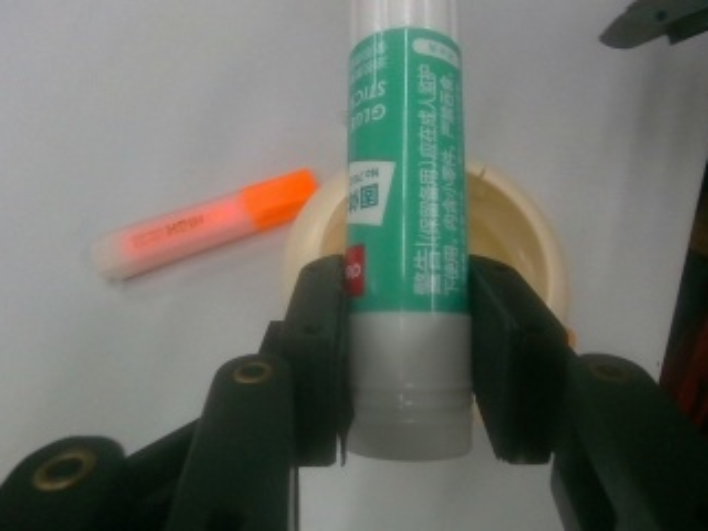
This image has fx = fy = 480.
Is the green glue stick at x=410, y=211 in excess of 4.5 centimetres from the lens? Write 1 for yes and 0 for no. 1
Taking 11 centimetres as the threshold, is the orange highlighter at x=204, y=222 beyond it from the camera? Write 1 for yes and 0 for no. 1
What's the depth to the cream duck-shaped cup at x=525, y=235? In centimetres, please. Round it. It's about 17 centimetres away.
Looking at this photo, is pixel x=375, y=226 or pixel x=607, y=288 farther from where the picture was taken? It would be pixel x=607, y=288.
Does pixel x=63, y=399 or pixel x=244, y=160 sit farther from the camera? I'd go with pixel x=244, y=160.
